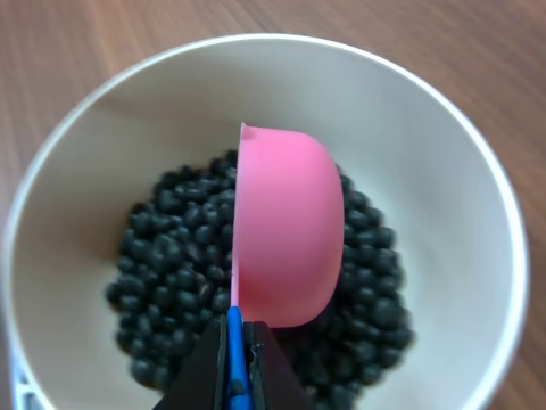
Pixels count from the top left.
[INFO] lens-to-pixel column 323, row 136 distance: 18.9 cm
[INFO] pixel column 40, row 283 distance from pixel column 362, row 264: 13.0 cm
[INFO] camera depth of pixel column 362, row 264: 16.9 cm
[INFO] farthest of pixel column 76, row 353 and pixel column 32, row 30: pixel column 32, row 30
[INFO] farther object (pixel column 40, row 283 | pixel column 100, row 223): pixel column 100, row 223
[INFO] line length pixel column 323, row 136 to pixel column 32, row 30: 32.8 cm
